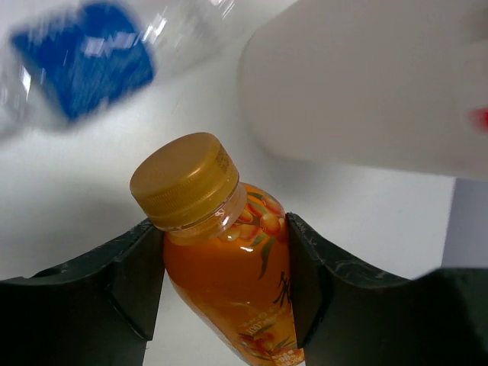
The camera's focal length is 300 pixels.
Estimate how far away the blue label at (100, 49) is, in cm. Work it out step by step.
Physical size ~ 6.7 cm
Opposite edges: (37, 79), (139, 31)
Size in pixels = sqrt((139 - 37)**2 + (79 - 31)**2) = 113 px
Depth = focal length * physical size / size in pixels = 300 * 6.7 / 113 = 17.8 cm
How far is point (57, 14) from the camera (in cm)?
21.6
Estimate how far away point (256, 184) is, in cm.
33.0
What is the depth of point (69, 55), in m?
0.173
